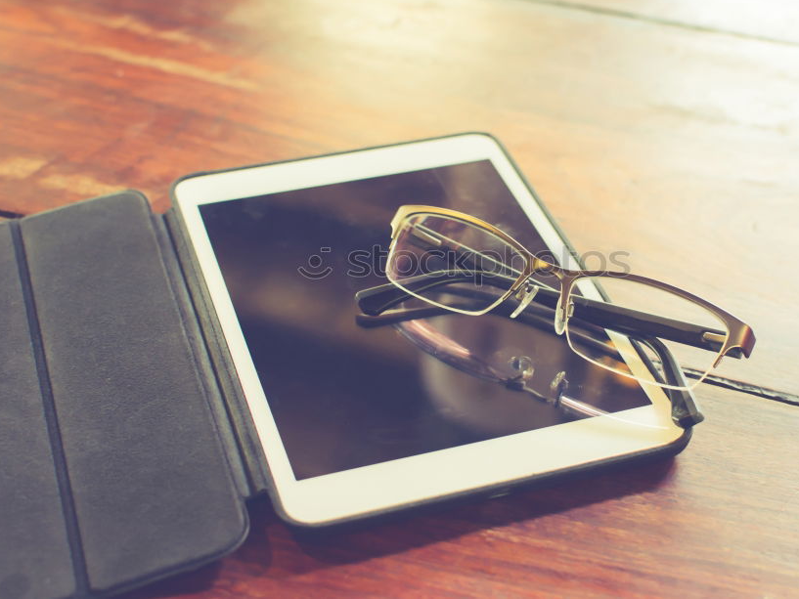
Question: Please work out how wide the tablet located at (381, 376) is. I need it in centimetres. A rough figure will do. Leave out the unit.
Answer: 14

Question: Give the true size of the eyeglasses along its longest axis. I need it in centimetres. A rough figure will do. Leave out the unit.
Answer: 14

Question: real length of the gold eyeglass frame in centimetres? A rough figure will do. Leave out the unit.
Answer: 14

